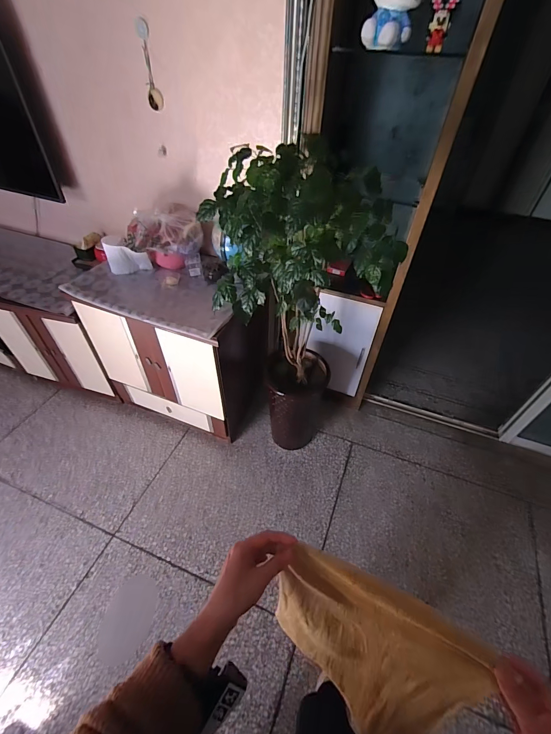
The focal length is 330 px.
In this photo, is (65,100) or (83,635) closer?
(83,635)

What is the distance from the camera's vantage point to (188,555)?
1.244m

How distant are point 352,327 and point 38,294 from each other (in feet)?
4.494

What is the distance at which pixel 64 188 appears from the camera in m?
1.564

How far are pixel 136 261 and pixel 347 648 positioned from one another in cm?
138.5

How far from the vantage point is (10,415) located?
5.397ft

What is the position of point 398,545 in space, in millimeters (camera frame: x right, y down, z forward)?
(500, 730, 1308)

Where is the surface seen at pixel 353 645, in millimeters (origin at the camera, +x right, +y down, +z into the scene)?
(118, 424, 482)

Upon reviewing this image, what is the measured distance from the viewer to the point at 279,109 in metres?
1.042

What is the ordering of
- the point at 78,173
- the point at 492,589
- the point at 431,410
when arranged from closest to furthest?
the point at 492,589 < the point at 78,173 < the point at 431,410

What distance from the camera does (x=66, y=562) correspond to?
118.7 centimetres

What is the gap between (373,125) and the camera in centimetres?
118.6

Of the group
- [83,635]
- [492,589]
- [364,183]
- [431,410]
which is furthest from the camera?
[431,410]

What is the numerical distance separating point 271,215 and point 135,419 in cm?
127.0

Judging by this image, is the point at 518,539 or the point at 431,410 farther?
the point at 431,410

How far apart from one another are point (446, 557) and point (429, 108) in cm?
164.4

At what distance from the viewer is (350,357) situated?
62.23 inches

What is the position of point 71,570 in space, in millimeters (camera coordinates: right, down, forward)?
(-748, 748, 1171)

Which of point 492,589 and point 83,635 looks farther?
point 492,589

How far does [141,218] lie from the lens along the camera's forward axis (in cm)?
128.4

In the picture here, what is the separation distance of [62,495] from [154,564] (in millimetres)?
512

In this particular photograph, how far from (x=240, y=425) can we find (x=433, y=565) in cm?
102.0

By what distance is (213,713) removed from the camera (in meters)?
0.320
